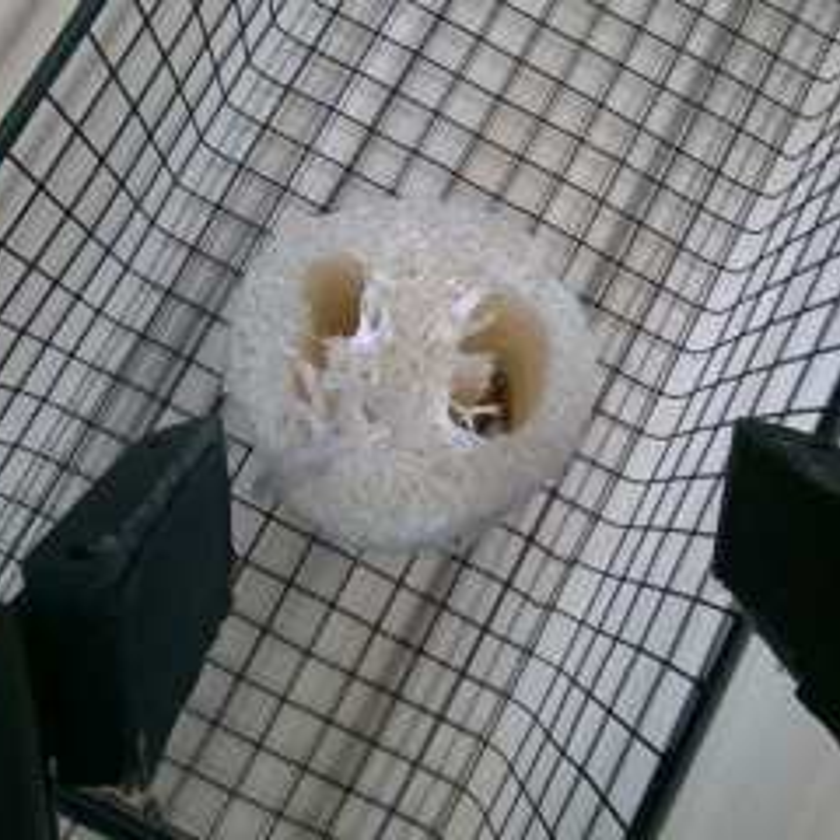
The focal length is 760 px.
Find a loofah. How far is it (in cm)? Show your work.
Location: (411, 344)
Edges: (252, 441), (571, 296)
Size in the image = √((571 - 252)² + (441 - 296)²) = 350 px
Physical size ≈ 5.7 cm
Depth = focal length · physical size / size in the image = 760 · 5.7 / 350 = 12.4 cm
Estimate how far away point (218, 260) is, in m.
0.202
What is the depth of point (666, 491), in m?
0.206
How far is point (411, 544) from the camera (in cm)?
11.8
